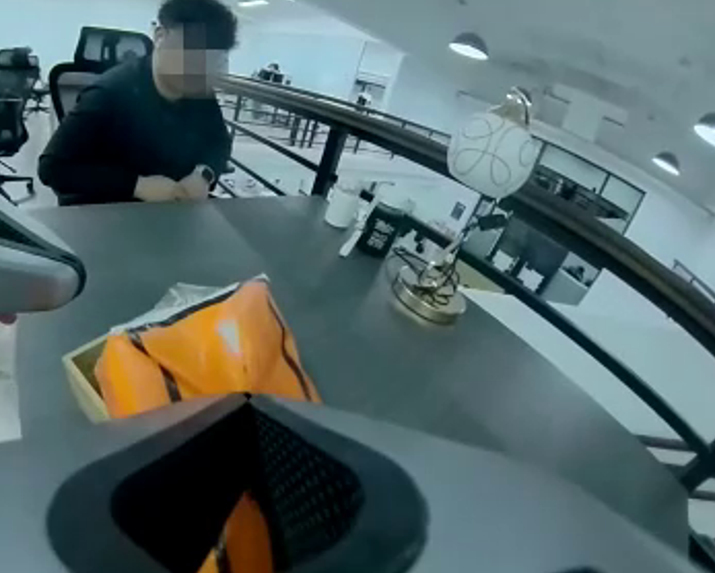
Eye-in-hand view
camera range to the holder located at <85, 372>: 0.19 meters.
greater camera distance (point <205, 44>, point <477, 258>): Point <477, 258>.
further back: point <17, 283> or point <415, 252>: Point <415, 252>.
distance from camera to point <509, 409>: 0.49 meters.
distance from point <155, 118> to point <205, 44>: 0.26 meters.
